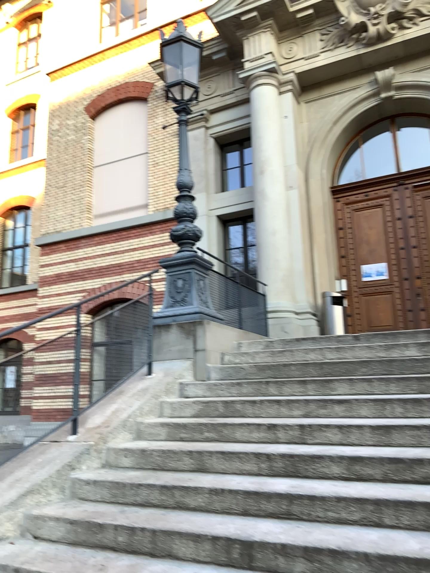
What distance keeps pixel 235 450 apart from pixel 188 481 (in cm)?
39

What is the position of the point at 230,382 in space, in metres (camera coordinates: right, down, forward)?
(0.14, 0.89, 4.14)

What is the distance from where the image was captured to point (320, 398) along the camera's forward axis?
3.52 metres

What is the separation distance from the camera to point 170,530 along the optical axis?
2393mm

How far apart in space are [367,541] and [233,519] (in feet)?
2.22

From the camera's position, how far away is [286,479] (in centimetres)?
273

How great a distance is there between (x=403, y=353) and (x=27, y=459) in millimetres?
3012

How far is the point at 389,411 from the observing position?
10.4 feet

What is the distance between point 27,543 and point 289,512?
54.8 inches

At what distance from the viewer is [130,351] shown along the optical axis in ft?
13.5

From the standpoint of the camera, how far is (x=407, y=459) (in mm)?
2572

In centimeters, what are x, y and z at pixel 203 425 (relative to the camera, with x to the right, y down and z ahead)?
(-7, 105, 345)

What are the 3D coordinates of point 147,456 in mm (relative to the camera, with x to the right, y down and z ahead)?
(-448, 1192, 3225)

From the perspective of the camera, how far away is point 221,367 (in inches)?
179

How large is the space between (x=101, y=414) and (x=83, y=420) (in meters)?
0.16

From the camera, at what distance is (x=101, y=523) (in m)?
2.53

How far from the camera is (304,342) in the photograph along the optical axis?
4.98 metres
